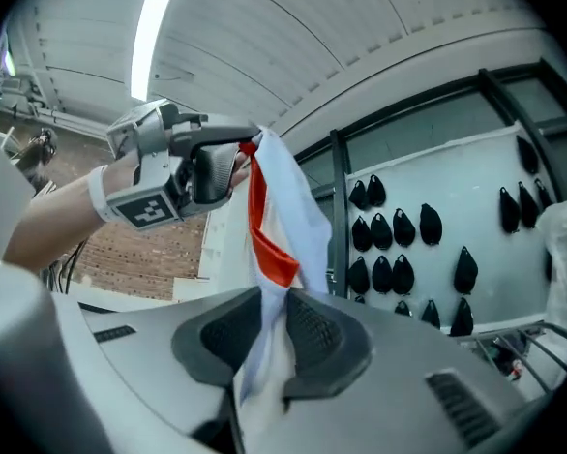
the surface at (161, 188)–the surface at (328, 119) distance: 1.71 meters.
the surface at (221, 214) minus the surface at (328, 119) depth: 0.48 meters.
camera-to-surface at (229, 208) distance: 1.53 meters.
